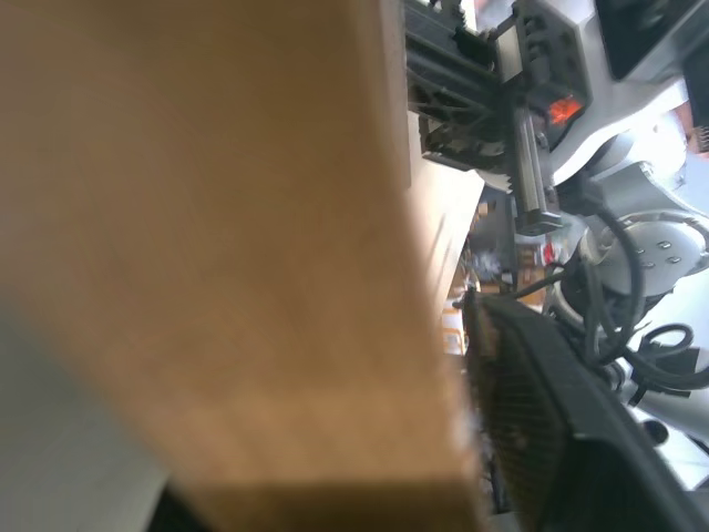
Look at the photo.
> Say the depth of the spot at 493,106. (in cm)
Maybe 12.5 cm.
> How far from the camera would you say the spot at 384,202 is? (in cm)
Around 4.6 cm.
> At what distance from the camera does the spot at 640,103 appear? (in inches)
5.1 in, roughly.
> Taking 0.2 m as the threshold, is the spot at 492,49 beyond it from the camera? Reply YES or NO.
NO
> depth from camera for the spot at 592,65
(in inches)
I'd estimate 5.3 in.
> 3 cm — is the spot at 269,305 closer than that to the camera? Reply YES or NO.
NO
